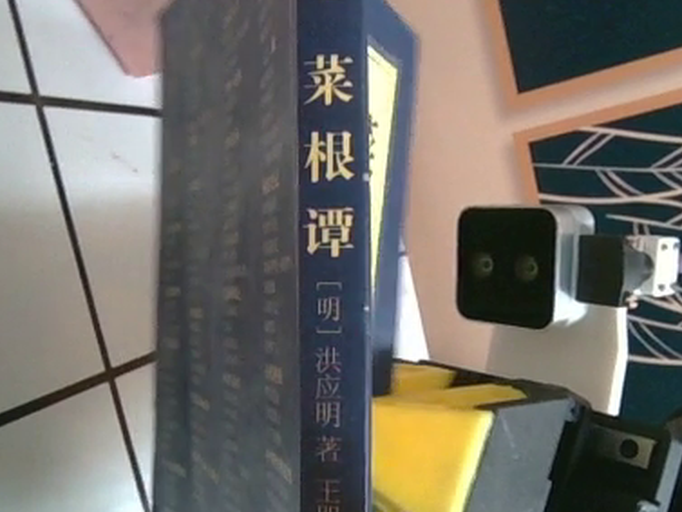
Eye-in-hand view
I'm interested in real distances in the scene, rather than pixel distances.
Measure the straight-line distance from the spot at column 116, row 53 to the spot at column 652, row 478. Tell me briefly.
Best guess: 249 mm.
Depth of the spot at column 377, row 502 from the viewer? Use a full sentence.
The camera is 176 mm from the spot at column 377, row 502.
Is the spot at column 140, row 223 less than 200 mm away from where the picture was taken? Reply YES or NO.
NO
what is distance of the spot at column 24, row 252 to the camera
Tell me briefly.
Roughly 230 mm.
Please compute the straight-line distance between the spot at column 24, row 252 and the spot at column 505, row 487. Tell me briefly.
Somewhere around 165 mm.
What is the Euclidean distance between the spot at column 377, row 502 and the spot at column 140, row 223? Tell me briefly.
Around 163 mm.
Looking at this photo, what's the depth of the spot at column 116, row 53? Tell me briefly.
Close to 293 mm.
